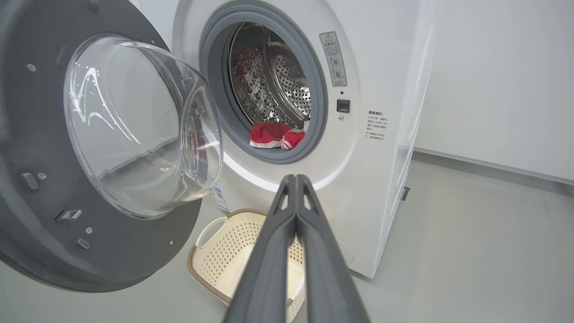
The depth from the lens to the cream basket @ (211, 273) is 55.9 centimeters.
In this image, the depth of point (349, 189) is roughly 41.9 centimeters.
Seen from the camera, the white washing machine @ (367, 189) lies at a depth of 39.5 centimeters.
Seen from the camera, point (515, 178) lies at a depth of 79.0 centimeters.
